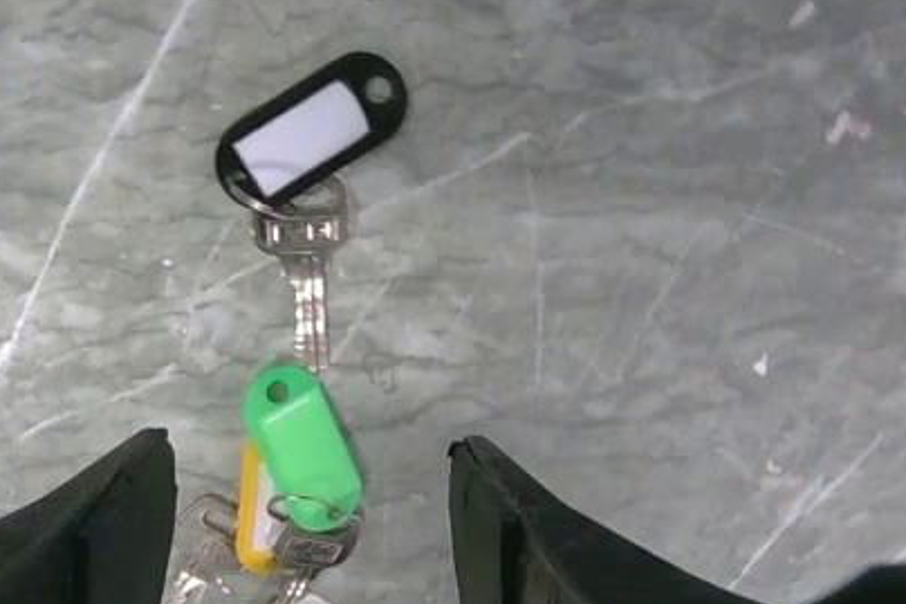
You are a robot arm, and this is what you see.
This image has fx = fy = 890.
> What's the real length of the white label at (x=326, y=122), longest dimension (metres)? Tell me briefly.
Somewhere around 0.030 metres.
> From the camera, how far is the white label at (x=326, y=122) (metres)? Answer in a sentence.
The white label at (x=326, y=122) sits about 0.206 metres away.
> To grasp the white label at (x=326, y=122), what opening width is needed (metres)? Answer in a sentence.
I'd estimate 0.014 metres.
